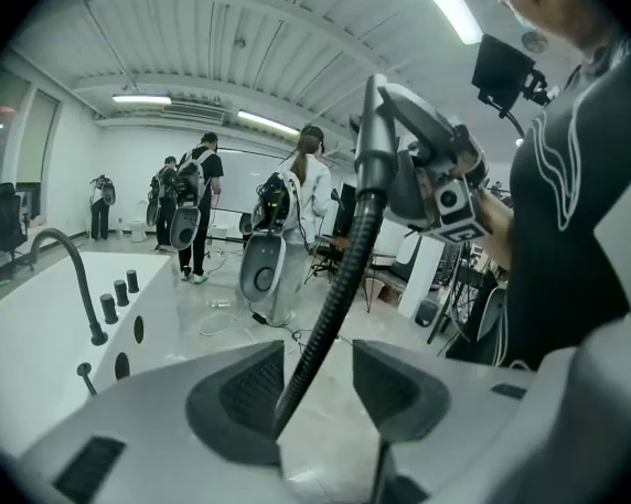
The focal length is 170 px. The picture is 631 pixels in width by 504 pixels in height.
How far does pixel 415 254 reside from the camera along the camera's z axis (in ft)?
7.735

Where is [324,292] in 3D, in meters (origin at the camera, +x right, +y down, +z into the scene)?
(0.127, 0.564, 2.244)

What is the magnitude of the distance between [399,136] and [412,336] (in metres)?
3.068

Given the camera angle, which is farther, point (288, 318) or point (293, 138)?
point (293, 138)

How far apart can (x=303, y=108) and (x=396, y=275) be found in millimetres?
3429

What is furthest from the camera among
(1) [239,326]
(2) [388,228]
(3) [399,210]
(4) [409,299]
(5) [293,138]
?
(5) [293,138]

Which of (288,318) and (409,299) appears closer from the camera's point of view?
(288,318)

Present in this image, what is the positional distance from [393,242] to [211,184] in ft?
8.970

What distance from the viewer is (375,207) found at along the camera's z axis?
8.9cm

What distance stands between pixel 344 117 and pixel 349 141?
0.593 meters

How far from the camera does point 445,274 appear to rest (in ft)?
7.894

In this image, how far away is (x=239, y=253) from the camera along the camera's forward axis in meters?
3.185

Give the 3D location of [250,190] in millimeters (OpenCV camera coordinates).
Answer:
(-952, -916, 2317)

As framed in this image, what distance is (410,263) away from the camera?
2.410m

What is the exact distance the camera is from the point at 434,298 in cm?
193.5

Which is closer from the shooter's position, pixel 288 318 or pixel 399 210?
pixel 399 210

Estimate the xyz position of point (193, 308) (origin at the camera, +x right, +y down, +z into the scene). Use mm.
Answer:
(-1144, 513, 1319)

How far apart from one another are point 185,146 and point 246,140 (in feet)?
4.656

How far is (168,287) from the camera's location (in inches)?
32.82

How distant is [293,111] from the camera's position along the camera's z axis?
97.93 inches

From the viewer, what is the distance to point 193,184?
1341mm

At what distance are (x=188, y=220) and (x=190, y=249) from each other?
1.415 feet

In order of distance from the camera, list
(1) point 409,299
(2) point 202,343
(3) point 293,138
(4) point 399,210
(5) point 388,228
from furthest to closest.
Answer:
(3) point 293,138 → (5) point 388,228 → (1) point 409,299 → (2) point 202,343 → (4) point 399,210
